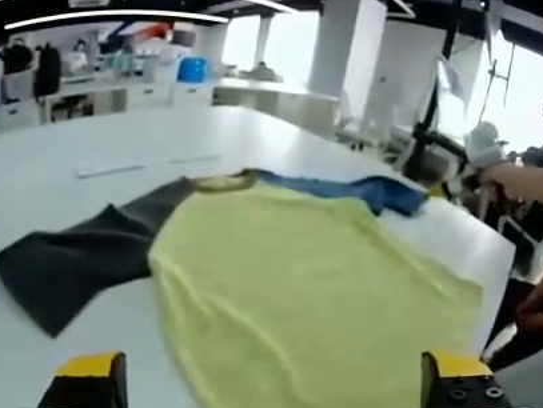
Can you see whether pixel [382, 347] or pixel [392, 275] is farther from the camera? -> pixel [392, 275]
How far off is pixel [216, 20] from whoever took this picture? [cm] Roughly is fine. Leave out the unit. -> 578
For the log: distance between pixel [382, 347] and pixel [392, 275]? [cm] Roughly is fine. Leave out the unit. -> 11
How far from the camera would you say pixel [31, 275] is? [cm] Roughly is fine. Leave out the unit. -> 19
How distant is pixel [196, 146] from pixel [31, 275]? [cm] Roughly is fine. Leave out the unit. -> 48
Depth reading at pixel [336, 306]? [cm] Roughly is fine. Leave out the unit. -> 25
